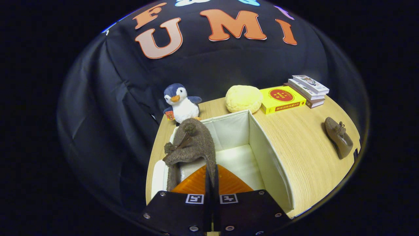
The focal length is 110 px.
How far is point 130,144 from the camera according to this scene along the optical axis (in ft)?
2.042

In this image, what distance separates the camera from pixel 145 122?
75.9cm

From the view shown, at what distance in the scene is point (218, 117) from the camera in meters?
0.250

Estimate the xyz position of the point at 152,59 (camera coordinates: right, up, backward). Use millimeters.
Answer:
(-379, 456, -480)

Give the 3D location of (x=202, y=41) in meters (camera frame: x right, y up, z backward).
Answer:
(-0.057, 0.507, -0.431)

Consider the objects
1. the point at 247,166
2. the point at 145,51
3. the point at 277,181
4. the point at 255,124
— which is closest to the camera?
the point at 277,181

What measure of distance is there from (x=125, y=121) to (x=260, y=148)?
0.838 metres

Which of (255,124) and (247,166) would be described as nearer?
(255,124)

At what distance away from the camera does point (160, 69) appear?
1.802 ft

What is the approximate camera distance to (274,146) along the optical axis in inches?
12.70

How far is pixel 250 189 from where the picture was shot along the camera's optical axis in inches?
2.99

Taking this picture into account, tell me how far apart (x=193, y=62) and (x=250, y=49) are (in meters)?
0.352

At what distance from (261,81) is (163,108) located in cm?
77.6

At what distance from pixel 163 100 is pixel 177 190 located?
81.2cm

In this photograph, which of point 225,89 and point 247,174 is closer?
point 247,174

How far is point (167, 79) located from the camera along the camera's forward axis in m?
0.605

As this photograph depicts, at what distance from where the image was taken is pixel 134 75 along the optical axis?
1.769 ft

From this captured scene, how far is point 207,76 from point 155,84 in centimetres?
37.0

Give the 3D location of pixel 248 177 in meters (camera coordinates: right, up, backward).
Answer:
(0.104, -0.181, -0.261)

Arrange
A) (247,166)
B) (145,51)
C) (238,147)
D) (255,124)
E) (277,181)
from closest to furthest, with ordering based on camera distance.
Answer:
1. (277,181)
2. (255,124)
3. (247,166)
4. (238,147)
5. (145,51)

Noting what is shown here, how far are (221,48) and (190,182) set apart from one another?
0.665 m

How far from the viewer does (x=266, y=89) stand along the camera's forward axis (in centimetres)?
53.6

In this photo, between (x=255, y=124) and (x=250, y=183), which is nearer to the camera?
(x=255, y=124)
